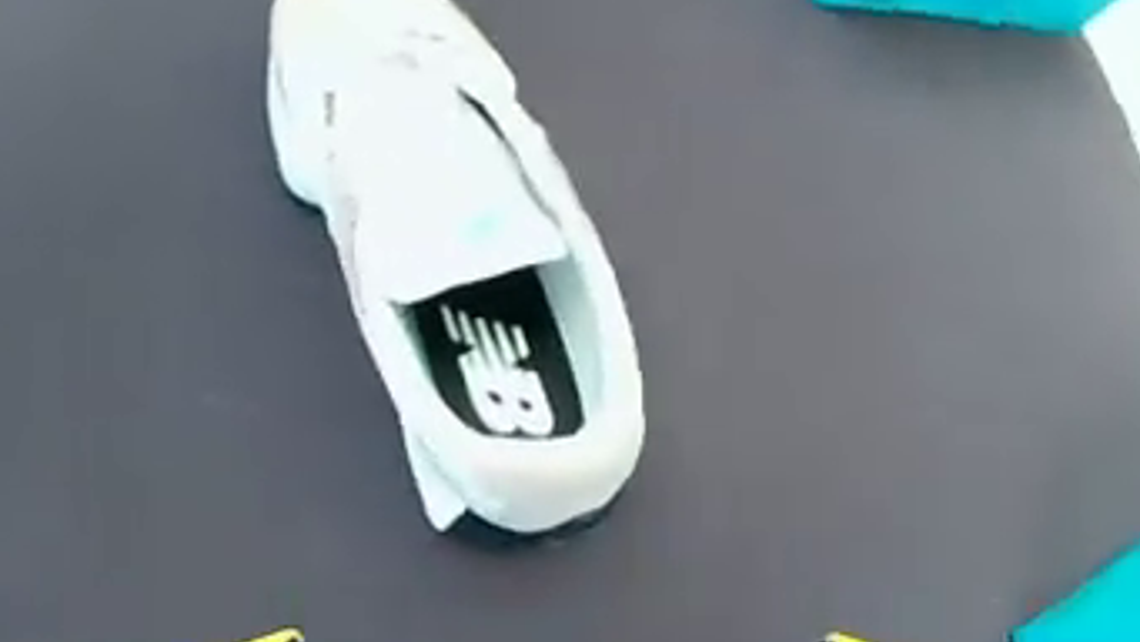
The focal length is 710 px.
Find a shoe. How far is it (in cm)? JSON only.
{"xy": [432, 219], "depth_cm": 23.2}
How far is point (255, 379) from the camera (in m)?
0.298
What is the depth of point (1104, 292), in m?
0.405
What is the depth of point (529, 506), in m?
0.229
